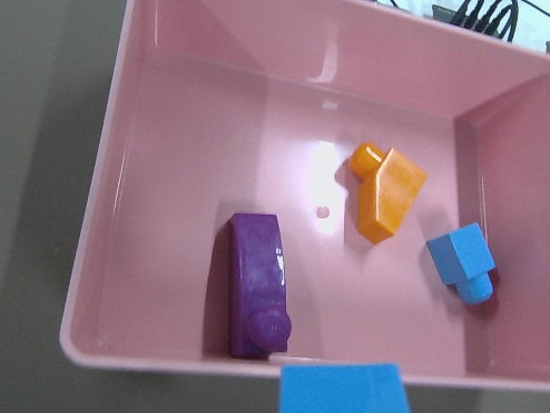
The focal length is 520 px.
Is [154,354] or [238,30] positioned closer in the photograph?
[154,354]

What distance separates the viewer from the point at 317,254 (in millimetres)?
401

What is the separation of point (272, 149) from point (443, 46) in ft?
0.502

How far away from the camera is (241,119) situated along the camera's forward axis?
16.32 inches

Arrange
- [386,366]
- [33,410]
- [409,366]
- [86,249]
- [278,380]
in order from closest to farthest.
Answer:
1. [386,366]
2. [86,249]
3. [33,410]
4. [278,380]
5. [409,366]

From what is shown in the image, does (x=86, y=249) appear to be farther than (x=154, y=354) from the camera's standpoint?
No

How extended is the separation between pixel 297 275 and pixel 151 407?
0.440ft

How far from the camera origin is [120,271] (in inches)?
14.08

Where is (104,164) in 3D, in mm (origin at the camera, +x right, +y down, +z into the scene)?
(-89, -22, 277)

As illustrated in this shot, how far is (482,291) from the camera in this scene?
401mm

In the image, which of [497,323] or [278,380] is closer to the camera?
[278,380]

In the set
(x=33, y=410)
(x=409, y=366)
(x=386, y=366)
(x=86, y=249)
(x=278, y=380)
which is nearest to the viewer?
(x=386, y=366)

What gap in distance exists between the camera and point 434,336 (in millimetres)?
408

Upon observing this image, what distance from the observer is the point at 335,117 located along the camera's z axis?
1.444 ft

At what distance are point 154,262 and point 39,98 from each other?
0.144 m

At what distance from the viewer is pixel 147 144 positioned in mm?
388

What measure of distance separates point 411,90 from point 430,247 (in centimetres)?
13.6

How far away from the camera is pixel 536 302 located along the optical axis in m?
0.382

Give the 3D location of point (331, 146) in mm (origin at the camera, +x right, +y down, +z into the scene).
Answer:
(47, -50, 431)

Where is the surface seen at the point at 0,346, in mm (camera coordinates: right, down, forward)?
(-168, 86, 328)

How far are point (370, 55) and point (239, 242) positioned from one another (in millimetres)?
179

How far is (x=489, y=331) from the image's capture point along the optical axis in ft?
1.383

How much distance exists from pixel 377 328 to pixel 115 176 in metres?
0.222
